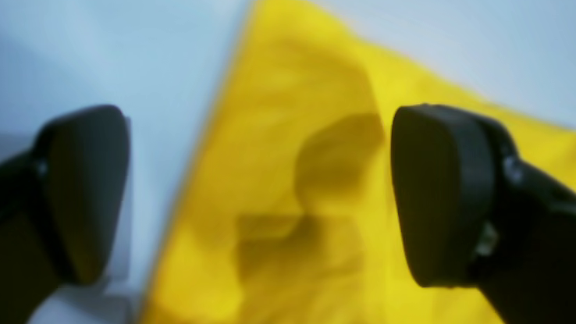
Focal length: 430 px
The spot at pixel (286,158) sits 0.15 metres from the camera.
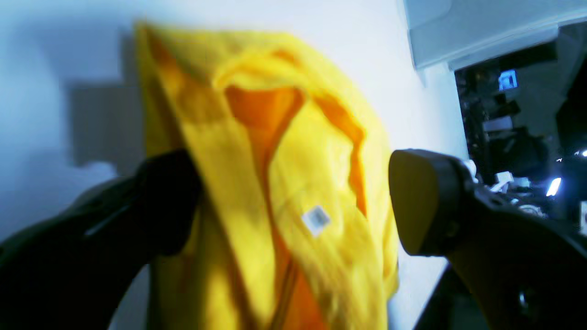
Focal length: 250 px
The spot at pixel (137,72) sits 0.12 metres from the camera.
